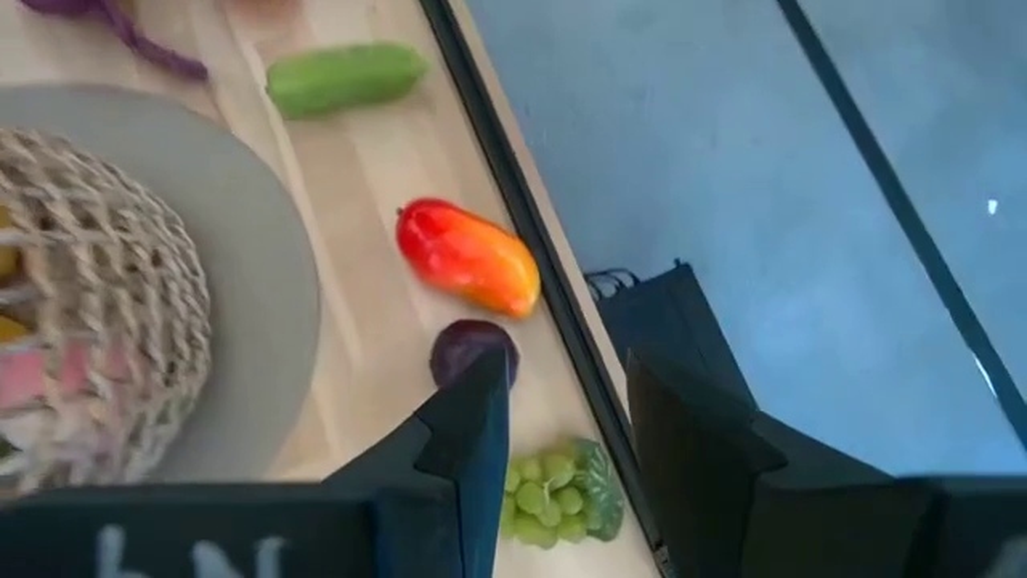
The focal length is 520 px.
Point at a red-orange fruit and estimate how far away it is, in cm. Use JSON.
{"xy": [467, 256], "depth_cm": 37.3}
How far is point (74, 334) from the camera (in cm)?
26.0
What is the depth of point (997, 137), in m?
1.493
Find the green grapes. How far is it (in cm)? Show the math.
Pixel: (552, 492)
Edge pixels: (562, 437), (562, 540)
Apparent size = 540 - 437 = 103 px
Physical size ~ 7.4 cm
Distance from the camera = focal length * physical size / apparent size = 520 * 7.4 / 103 = 37.4 cm
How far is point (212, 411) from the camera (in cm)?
37.7
